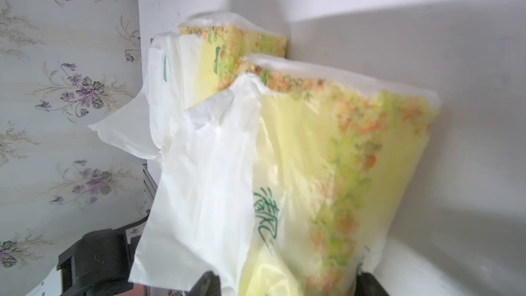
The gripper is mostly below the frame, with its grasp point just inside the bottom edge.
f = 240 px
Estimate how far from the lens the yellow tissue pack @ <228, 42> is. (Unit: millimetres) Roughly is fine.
137
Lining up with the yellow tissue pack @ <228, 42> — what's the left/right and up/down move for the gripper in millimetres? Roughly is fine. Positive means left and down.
[+32, -76]
